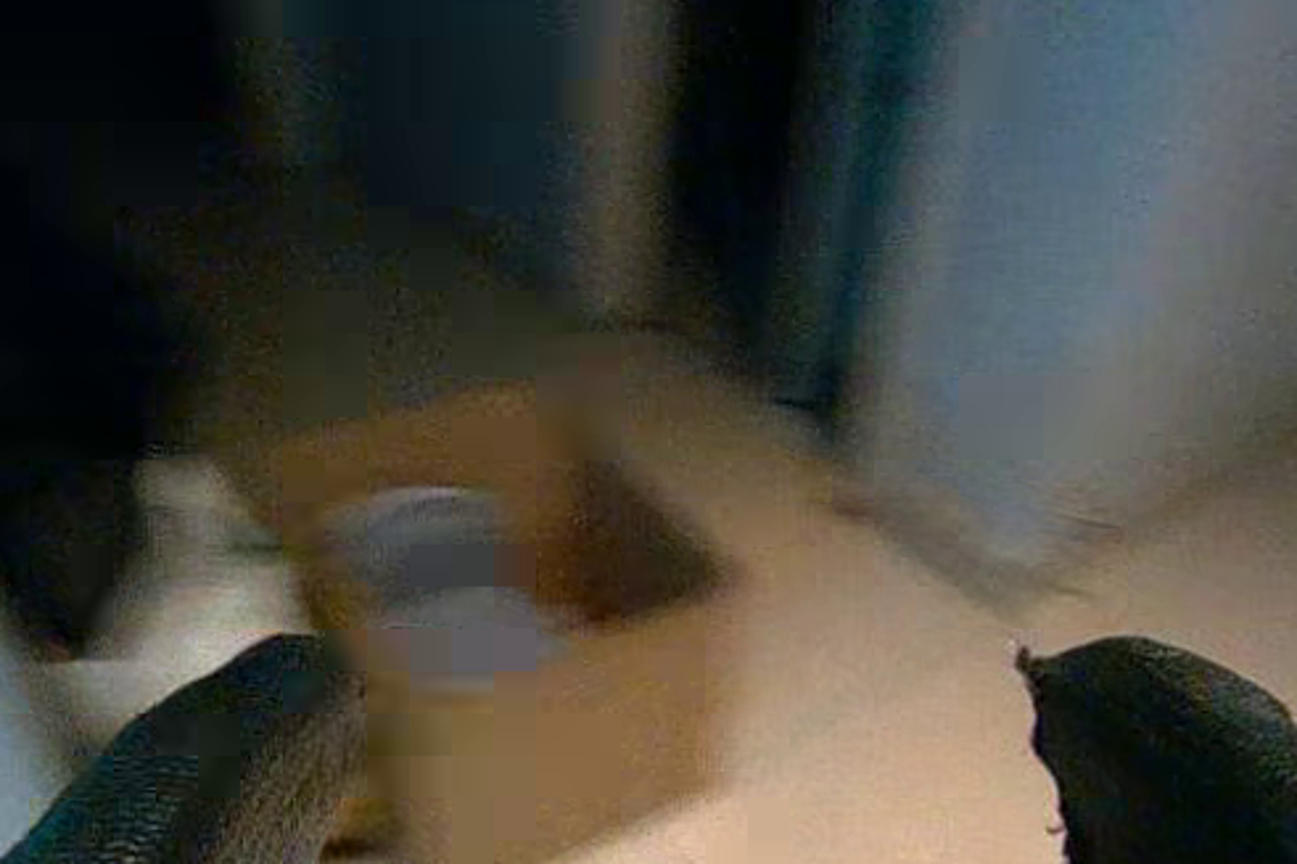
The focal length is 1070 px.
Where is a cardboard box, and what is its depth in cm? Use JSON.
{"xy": [471, 764], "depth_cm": 82.6}
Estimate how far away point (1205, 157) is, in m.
0.915
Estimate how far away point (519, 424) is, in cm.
104.1
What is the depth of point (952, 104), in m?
0.996
